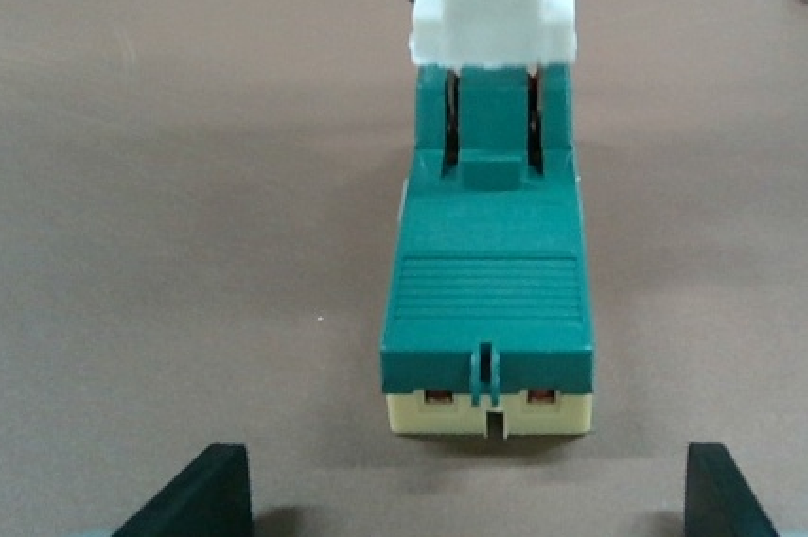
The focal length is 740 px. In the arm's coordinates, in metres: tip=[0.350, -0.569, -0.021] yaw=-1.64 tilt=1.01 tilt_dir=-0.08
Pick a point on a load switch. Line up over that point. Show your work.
Load switch: at (489, 295)
Going straight down, the gripper lands at: (467, 485)
Offset right in the image ≈ 0.006 m
Offset up in the image ≈ 0.020 m
Image right, in the arm's axes = (cos(yaw), sin(yaw)) = (cos(-1.64), sin(-1.64)) = (-0.069, -0.998)
Image up, in the arm's axes = (-sin(yaw), cos(yaw)) = (0.998, -0.069)
Move = offset right · image right + offset up · image up = 0.006 · (-0.069, -0.998) + 0.020 · (0.998, -0.069) = (0.020, -0.007) m
Goal = tip + move = (0.350, -0.569) + (0.020, -0.007) = (0.370, -0.576) m
Length of the move = √(0.020² + (-0.007)²) = 0.021 m
Lined up before the move (within 0.02 m)? 0.021 ≥ 0.02, so no
